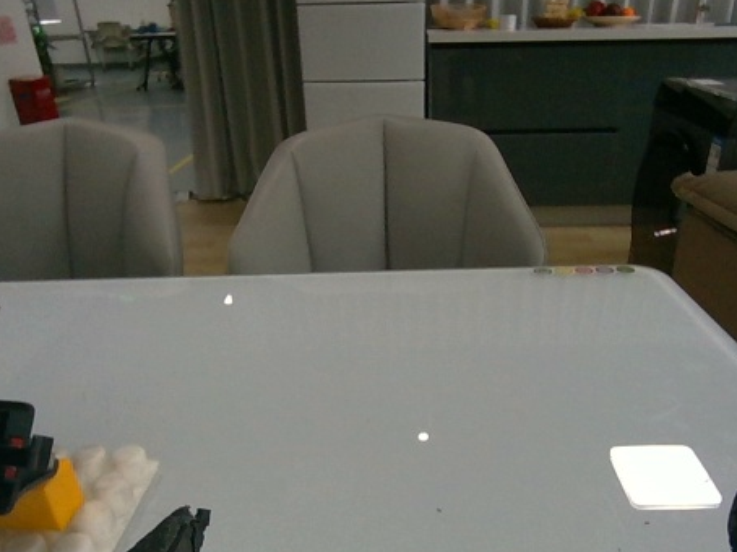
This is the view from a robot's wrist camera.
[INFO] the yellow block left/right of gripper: left
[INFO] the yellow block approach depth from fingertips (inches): 9.4
